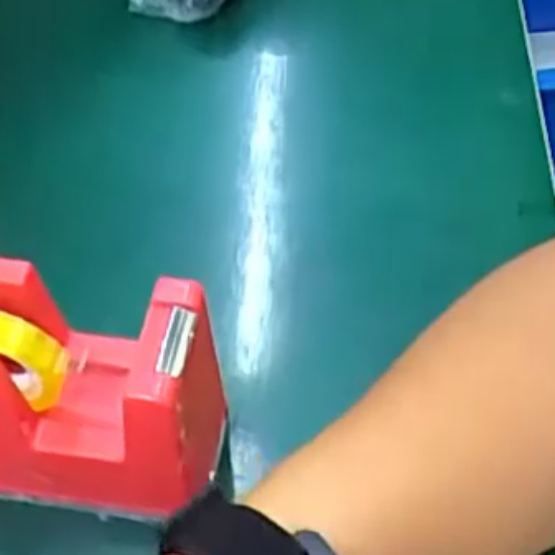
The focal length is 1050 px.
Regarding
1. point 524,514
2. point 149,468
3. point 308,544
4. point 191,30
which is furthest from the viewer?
point 191,30

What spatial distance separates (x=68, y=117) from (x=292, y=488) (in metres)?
0.382

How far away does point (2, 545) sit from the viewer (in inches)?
14.48

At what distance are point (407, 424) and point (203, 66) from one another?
31.9 centimetres

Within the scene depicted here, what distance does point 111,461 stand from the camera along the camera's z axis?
0.342 m

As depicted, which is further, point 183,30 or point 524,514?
point 183,30

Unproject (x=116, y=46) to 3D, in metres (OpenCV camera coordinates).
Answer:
(-0.088, -0.126, 0.577)

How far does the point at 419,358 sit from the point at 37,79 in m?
0.362

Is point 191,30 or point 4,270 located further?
point 191,30

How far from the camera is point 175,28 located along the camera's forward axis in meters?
0.549

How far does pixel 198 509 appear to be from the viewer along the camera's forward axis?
27.8 cm

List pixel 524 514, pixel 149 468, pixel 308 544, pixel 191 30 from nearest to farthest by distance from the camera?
1. pixel 308 544
2. pixel 524 514
3. pixel 149 468
4. pixel 191 30

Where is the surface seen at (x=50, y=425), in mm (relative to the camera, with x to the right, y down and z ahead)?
(-76, 50, 350)

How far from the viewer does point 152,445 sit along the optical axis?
1.087 ft

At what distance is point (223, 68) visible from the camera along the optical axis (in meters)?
0.565

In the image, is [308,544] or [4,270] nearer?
[308,544]

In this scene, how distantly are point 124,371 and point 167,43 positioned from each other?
0.246m

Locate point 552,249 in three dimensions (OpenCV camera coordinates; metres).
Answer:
(0.089, -0.009, 0.343)

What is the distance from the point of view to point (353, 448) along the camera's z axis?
295 mm

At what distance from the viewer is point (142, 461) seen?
1.110ft

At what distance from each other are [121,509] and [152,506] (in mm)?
13

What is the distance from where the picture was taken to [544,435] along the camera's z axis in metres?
0.295

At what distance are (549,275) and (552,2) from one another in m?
0.735
